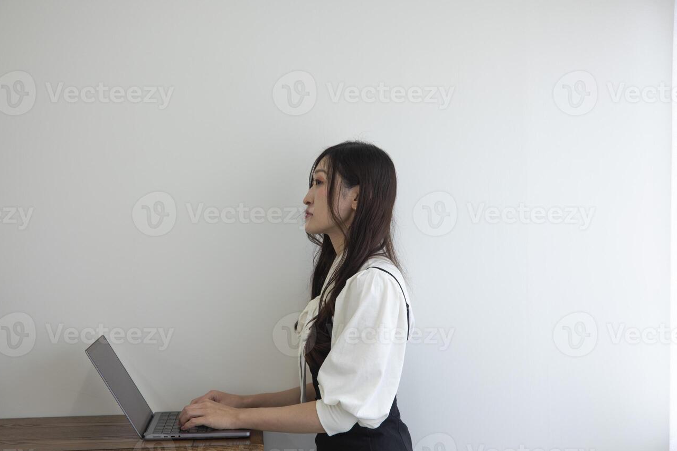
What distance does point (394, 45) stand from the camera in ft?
6.19

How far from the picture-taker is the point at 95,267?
1.79 metres

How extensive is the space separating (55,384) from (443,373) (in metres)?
1.25

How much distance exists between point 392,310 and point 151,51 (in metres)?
1.16

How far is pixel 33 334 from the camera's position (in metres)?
1.76

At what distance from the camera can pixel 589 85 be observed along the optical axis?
77.0 inches

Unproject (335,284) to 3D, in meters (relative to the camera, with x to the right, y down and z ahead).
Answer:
(-0.01, 0.15, 1.48)

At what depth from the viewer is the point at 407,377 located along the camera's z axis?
1868 mm

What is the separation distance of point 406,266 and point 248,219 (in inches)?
21.6

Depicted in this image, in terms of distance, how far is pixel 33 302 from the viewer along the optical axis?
1.77 m

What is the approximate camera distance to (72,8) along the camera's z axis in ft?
5.91

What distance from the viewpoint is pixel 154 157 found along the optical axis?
1810 millimetres

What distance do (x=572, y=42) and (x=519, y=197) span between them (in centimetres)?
57

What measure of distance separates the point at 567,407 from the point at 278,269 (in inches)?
42.9

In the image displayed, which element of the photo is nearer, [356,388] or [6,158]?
[356,388]

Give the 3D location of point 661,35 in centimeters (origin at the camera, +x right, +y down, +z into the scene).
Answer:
(113, -66, 197)

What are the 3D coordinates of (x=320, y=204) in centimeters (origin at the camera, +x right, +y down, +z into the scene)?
(-5, -6, 156)

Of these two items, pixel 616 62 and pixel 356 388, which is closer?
pixel 356 388

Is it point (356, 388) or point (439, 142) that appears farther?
point (439, 142)

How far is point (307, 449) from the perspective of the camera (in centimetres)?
181

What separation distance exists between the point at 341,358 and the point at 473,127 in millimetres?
971
